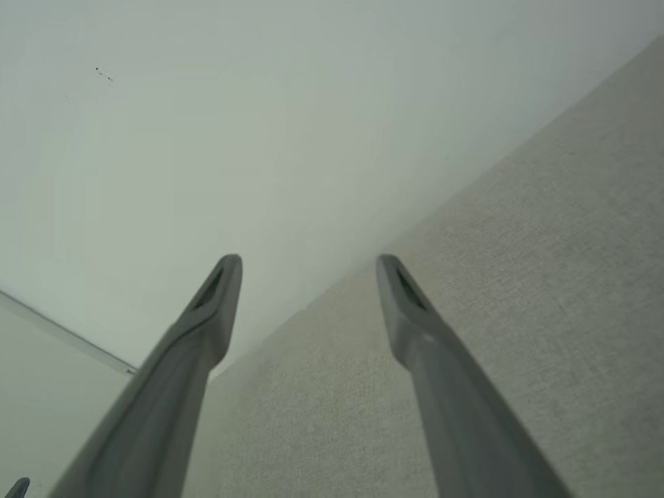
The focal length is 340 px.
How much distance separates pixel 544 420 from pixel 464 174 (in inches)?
18.23

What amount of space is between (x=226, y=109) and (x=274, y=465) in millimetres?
525

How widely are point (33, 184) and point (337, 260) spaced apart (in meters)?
0.682

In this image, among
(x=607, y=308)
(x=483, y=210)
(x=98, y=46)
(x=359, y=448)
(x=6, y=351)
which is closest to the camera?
(x=607, y=308)

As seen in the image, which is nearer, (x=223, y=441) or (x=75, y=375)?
(x=223, y=441)

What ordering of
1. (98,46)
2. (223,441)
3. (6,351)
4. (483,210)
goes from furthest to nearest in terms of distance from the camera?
(6,351), (98,46), (223,441), (483,210)

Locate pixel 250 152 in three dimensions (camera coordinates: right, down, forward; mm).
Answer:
(-148, -175, 598)

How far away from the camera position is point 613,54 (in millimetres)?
476

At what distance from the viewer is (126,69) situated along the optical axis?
534mm

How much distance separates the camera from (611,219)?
0.239 metres

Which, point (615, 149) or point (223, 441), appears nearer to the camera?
point (615, 149)

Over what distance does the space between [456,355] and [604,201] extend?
0.832 ft

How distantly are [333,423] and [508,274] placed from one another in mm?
201

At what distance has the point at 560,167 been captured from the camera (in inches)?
12.37

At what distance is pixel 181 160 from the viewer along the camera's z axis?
2.028 feet

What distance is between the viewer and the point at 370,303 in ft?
1.316

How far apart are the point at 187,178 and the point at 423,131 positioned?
0.439 meters

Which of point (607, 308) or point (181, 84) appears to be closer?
point (607, 308)

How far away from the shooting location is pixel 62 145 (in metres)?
0.617

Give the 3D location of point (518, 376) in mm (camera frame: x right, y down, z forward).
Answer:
(117, 80, 219)

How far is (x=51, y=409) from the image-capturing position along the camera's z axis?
2.650ft

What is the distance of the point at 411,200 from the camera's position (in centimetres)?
62.1

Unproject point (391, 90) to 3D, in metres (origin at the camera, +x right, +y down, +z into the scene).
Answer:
(0.092, -0.246, 0.525)
